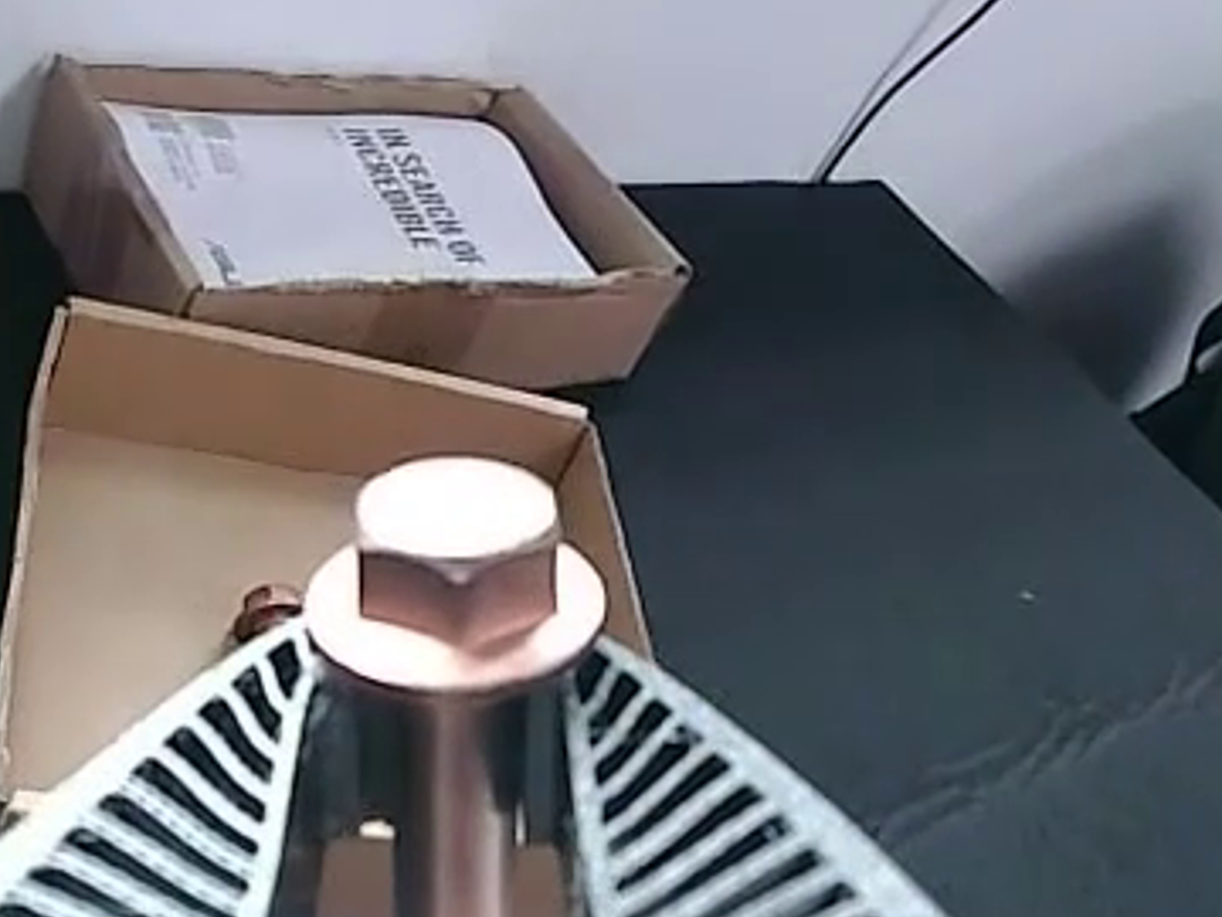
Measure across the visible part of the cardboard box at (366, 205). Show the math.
True span ≈ 21.6 cm
Opposite edges: (32, 136), (686, 273)
Span in pixels = √((686 - 32)² + (273 - 136)²) = 668 px
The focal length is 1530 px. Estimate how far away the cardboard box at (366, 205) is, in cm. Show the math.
Depth = focal length · true span / span in pixels = 1530 · 21.6 / 668 = 49.5 cm
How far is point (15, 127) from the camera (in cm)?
47.4
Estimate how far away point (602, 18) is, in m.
0.593
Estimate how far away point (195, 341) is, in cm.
40.2
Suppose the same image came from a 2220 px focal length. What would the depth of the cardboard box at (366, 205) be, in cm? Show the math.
Depth = focal length · true span / span in pixels = 2220 · 21.6 / 668 = 71.8 cm
